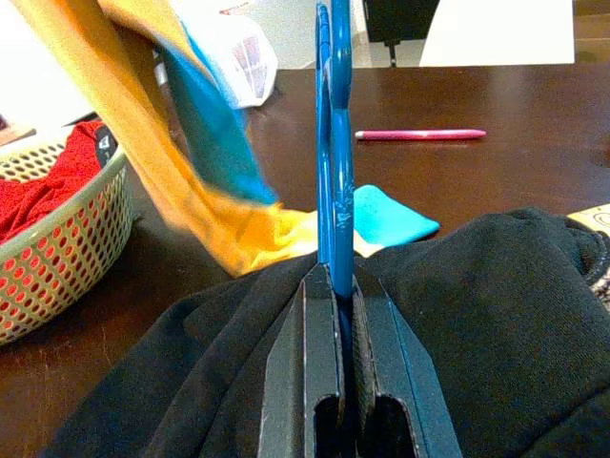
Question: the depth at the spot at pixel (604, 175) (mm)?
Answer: approximately 314 millimetres

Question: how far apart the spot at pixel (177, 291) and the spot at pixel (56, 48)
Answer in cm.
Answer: approximately 20.0 centimetres

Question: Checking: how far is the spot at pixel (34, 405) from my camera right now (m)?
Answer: approximately 0.263 metres

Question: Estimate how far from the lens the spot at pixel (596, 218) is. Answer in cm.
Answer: approximately 27.9 centimetres

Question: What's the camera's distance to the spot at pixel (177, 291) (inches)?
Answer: approximately 12.4 inches

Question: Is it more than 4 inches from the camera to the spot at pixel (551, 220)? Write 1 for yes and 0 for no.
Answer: 1

